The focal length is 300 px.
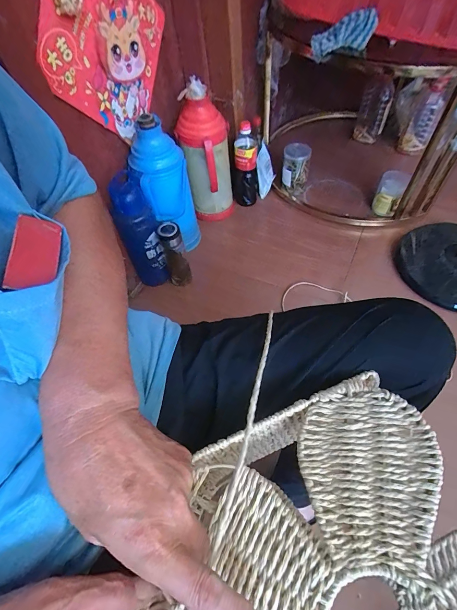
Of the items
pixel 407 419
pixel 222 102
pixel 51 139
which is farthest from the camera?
pixel 222 102

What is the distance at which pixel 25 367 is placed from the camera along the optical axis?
21.3cm

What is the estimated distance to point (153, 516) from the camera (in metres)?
0.176

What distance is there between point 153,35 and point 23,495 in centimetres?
98.7

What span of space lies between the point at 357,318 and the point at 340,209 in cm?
96.4

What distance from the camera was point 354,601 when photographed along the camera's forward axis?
487 mm

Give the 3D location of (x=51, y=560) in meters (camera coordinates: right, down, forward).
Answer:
(-0.125, 0.182, 0.205)

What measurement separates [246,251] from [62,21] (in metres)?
0.656

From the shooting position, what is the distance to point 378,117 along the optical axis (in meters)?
1.507

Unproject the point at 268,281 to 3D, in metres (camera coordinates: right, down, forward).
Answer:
(0.135, -0.067, 0.985)

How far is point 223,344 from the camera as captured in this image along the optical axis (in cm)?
34.2

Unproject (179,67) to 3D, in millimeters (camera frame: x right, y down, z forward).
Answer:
(-130, -647, 931)

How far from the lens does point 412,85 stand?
1.326m

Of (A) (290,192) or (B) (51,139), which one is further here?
(A) (290,192)

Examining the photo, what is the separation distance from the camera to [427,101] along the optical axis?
124.7 cm

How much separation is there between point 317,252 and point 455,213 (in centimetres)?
51.0

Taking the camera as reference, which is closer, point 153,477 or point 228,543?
point 153,477

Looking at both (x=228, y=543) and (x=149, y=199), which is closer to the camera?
(x=228, y=543)

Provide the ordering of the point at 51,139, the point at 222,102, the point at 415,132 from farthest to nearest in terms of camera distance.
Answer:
the point at 415,132
the point at 222,102
the point at 51,139

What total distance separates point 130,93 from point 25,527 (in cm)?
92.5

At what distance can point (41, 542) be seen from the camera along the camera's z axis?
204 mm

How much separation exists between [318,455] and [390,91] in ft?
5.084

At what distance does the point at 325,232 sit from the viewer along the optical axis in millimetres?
1071
